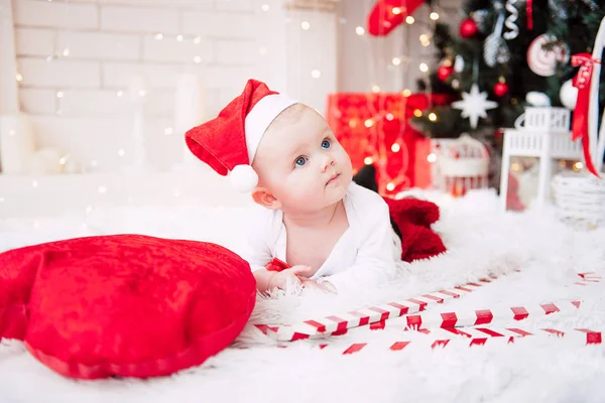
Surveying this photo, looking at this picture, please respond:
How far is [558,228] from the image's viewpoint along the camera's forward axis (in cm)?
137

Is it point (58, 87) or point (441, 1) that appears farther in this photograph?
point (441, 1)

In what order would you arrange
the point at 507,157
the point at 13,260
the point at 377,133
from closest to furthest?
1. the point at 13,260
2. the point at 507,157
3. the point at 377,133

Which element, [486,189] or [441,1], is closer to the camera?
[486,189]

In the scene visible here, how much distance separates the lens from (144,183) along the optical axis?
189 centimetres

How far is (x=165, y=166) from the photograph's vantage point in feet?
7.03

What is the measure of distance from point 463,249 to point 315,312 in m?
0.54

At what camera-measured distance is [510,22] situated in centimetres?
180

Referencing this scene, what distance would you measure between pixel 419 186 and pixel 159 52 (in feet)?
4.11

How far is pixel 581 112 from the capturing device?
128 cm

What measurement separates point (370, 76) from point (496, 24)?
0.63 m

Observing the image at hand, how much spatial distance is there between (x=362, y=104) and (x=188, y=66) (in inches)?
30.1

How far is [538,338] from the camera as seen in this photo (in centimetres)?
67

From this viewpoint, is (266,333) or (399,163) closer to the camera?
(266,333)

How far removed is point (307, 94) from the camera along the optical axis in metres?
2.16

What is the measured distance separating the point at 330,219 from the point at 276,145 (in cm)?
20

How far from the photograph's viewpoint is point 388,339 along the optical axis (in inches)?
26.6

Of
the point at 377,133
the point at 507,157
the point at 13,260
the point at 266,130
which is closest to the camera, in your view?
the point at 13,260

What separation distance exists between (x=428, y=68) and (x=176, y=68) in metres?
1.15

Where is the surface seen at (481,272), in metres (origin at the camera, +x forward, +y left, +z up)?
(0.98, -0.35, -0.14)

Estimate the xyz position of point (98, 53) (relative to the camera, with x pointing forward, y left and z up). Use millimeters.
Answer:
(2012, 825, 597)

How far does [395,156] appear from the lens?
219 cm

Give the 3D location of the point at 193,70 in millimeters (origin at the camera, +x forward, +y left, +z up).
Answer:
(2146, 472, 567)
